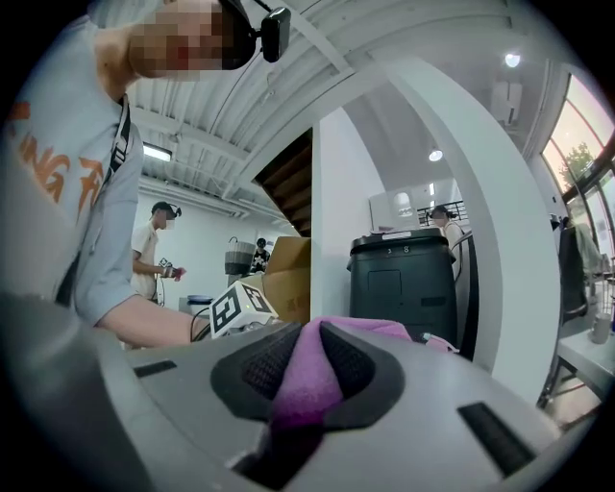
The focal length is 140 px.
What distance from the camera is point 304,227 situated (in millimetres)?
2750

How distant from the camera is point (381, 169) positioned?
11.664 feet

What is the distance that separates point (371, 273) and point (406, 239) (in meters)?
0.23

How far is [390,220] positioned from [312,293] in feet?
4.36

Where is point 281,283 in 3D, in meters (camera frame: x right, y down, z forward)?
(-0.193, 0.219, 0.931)

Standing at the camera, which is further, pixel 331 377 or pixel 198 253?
pixel 198 253

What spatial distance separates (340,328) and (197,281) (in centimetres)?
344.5

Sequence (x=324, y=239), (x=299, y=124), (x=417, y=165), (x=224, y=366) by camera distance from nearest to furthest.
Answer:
(x=224, y=366) → (x=324, y=239) → (x=299, y=124) → (x=417, y=165)

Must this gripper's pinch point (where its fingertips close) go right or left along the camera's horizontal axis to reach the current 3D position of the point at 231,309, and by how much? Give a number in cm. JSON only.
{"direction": "left", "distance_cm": 9.8}

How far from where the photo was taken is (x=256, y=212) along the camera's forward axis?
330.3 cm

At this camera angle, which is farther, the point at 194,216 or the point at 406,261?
the point at 194,216

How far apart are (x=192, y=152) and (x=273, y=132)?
1.45 m

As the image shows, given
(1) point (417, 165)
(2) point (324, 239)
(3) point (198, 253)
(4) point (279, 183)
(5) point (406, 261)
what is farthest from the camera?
(1) point (417, 165)

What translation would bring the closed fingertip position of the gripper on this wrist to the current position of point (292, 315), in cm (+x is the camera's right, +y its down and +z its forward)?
(-11.3, 38.5, 82.2)

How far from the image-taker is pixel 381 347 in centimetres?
6.3

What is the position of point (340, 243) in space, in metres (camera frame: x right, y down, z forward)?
(0.226, -0.053, 1.073)

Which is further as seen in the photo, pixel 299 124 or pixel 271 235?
pixel 271 235

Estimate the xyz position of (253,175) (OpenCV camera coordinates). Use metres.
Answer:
(-0.887, -1.169, 2.020)

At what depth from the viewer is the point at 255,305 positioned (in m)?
0.18

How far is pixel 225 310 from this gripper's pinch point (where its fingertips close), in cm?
13.2

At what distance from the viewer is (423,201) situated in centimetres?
396.2

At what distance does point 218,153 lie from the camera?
157.4cm

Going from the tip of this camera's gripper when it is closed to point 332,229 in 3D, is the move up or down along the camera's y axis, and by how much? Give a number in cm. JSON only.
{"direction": "up", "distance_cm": 20.5}

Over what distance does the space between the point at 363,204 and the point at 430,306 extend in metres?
1.39

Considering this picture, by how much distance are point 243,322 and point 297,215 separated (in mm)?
2624

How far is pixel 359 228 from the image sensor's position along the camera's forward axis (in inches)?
55.25

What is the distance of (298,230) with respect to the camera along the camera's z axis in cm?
279.1
